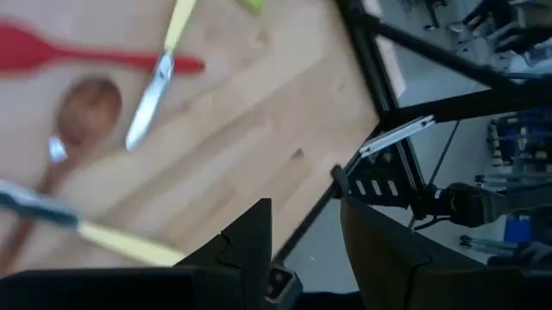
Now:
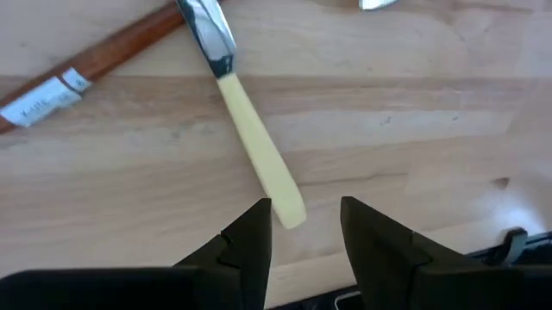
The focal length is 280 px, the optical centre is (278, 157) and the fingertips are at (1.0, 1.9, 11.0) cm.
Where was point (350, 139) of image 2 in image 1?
[184, 199]
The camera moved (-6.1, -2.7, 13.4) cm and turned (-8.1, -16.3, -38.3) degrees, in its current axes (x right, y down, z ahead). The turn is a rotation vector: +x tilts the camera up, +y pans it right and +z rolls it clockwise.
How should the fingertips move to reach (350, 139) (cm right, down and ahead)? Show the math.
Same point in image 1: (184, 199)
Lens distortion: small
Without the rotation = (184, 199) rotated by (8.1, 16.3, 38.3) degrees = (269, 122)
Parallax in x = 269 − 350 = -81 px
Pixels from centre = 269 − 278 = -9 px
Depth = (focal length × move right − pixels from centre × move ahead) / parallax = (280 × (-6.1) − (-9) × 13.4) / (-81) = (-1708 − (-120.6)) / (-81) = -1587.4 / (-81) = 19.6 cm
Right of the camera = (x − centre x) × depth / focal length = (350 − 278) × 19.6 / 280 = 5.0 cm
Down from the camera = (y − centre y) × depth / focal length = (139 − 157) × 19.6 / 280 = -1.3 cm
From the fingertips = (right, down, depth) − fingertips = (5.0, -1.3, 19.6) − (1.0, 1.9, 11.0) = (4.0, -3.2, 8.6) cm
Between the fingers? no
